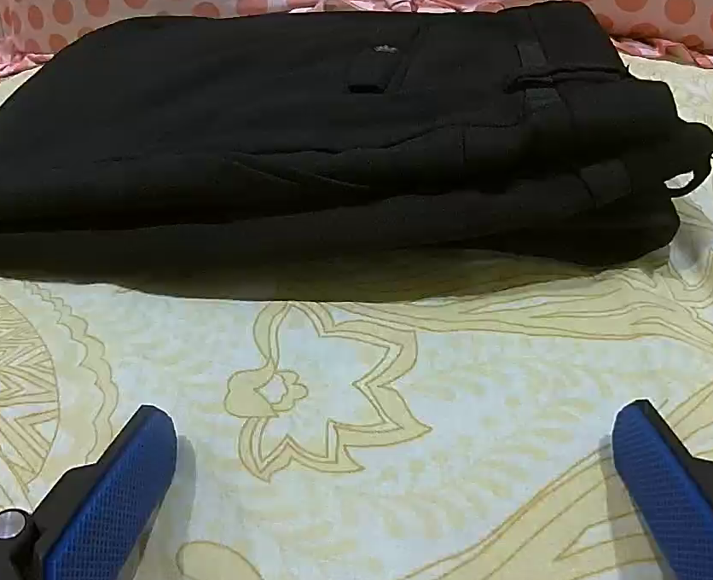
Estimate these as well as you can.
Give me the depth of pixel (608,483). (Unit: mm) 96 millimeters
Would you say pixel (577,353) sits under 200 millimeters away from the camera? yes
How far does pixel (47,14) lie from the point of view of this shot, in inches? 15.7 inches
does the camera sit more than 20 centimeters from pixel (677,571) no
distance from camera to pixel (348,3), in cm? 36.1 centimeters
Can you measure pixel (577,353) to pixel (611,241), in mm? 41 millimeters
